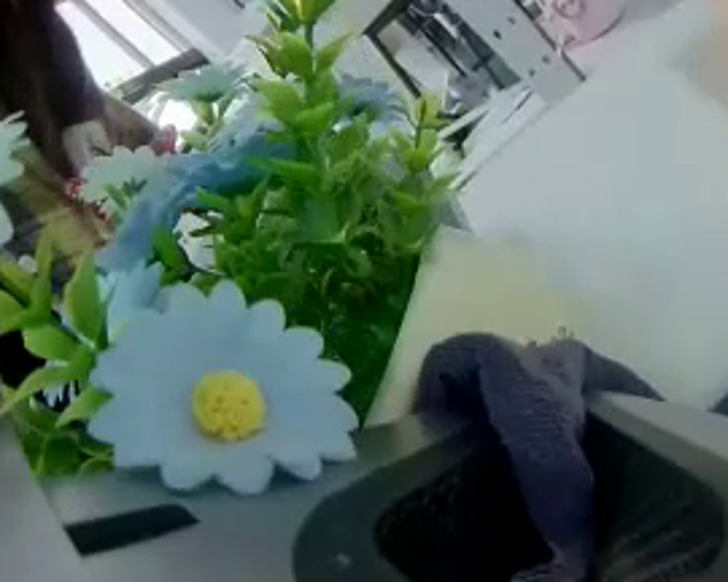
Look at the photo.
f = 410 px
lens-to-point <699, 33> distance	16.2 cm
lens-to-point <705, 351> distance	10.4 cm
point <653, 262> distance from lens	13.9 cm
